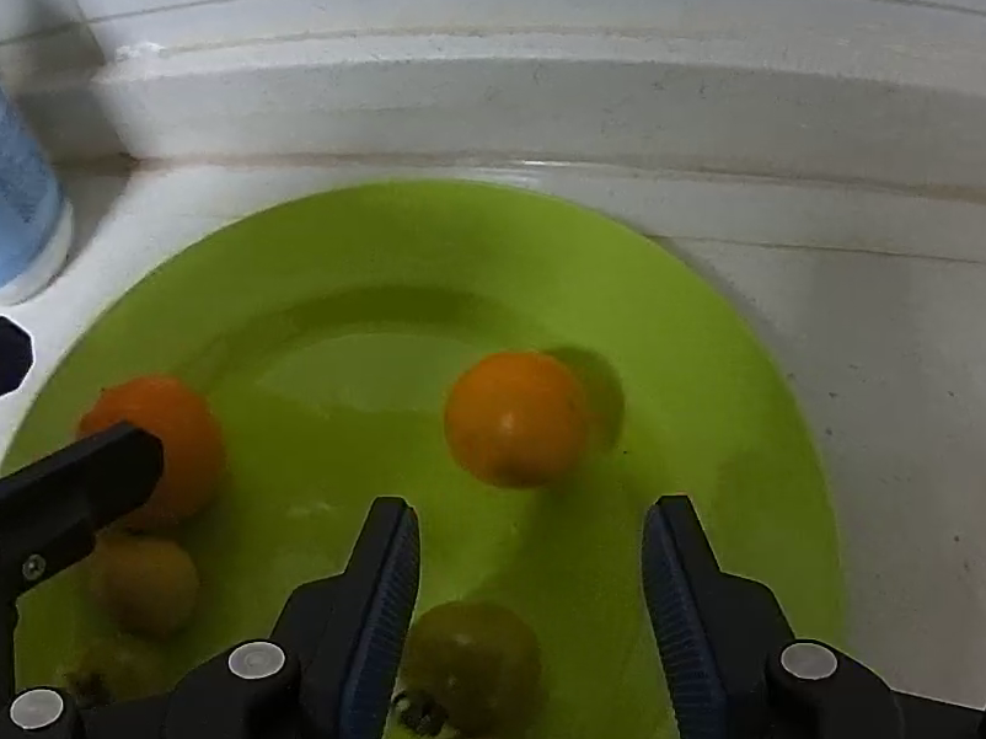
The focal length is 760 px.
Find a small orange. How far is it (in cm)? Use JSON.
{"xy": [512, 418], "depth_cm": 16.1}
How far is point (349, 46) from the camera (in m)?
0.229
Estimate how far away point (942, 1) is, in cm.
18.6
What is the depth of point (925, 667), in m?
0.145
